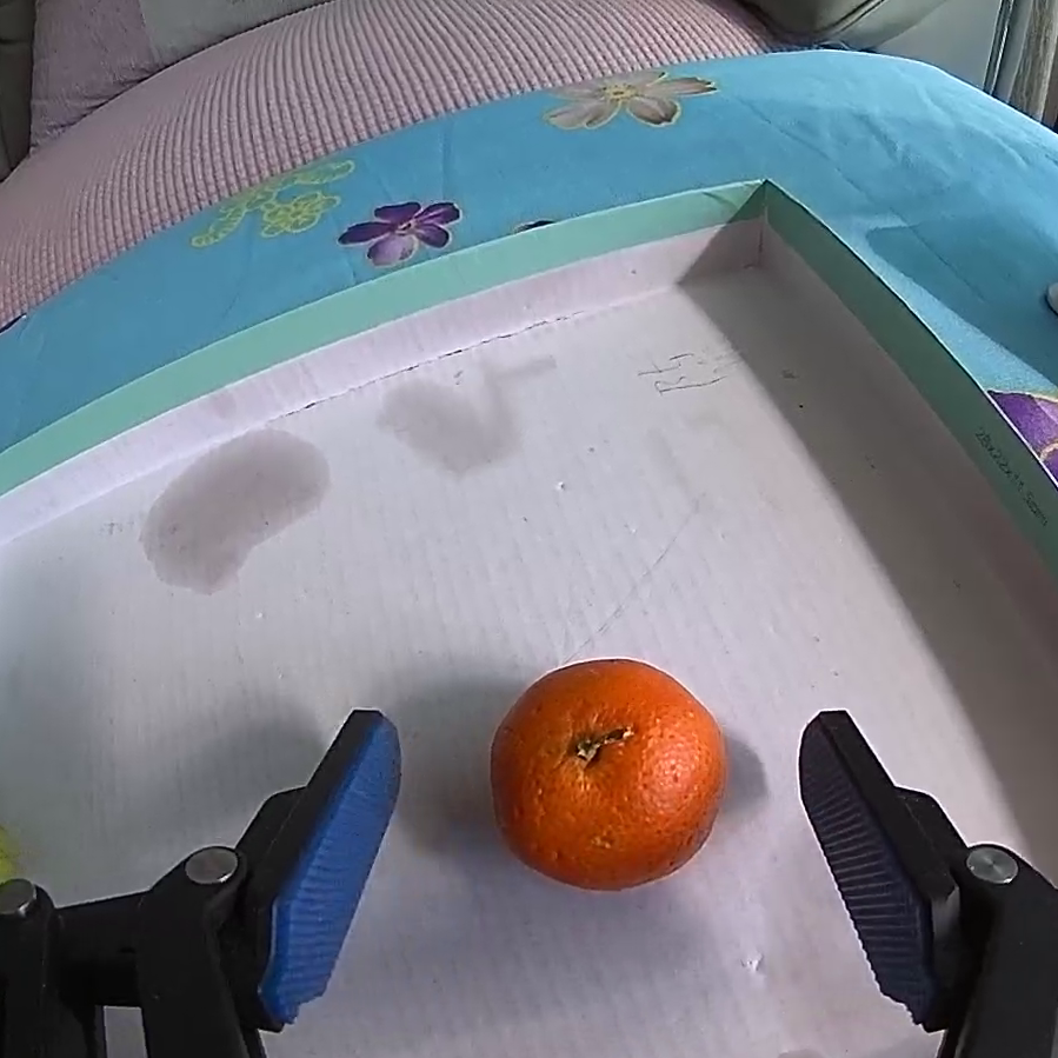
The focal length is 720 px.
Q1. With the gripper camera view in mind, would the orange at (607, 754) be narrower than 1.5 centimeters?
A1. no

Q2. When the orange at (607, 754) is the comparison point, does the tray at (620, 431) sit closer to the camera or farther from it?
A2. farther

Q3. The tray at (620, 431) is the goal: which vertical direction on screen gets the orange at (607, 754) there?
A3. up

